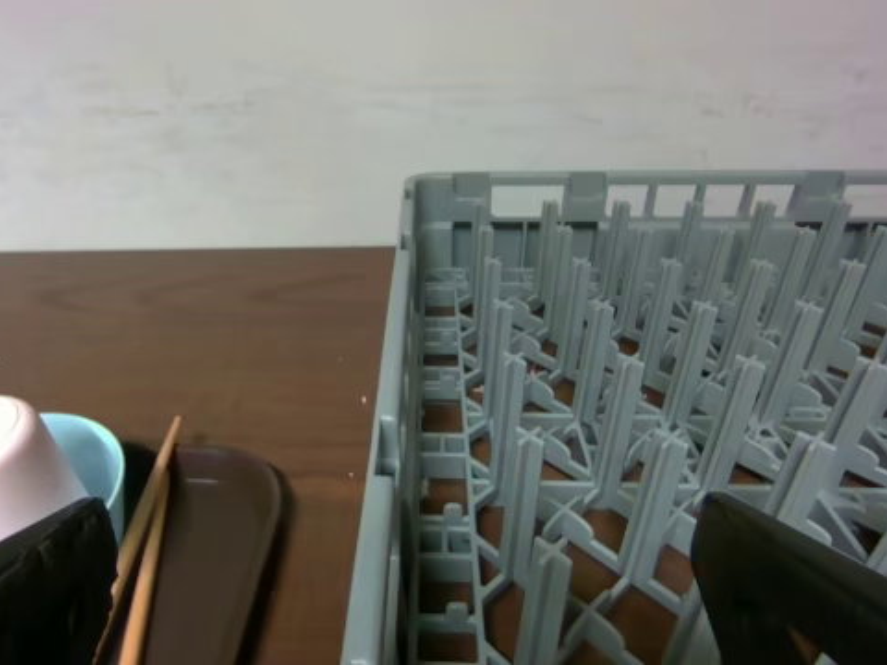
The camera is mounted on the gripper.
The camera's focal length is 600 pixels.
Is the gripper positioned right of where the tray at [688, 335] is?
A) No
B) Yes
A

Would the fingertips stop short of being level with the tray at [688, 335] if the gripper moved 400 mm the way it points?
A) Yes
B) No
B

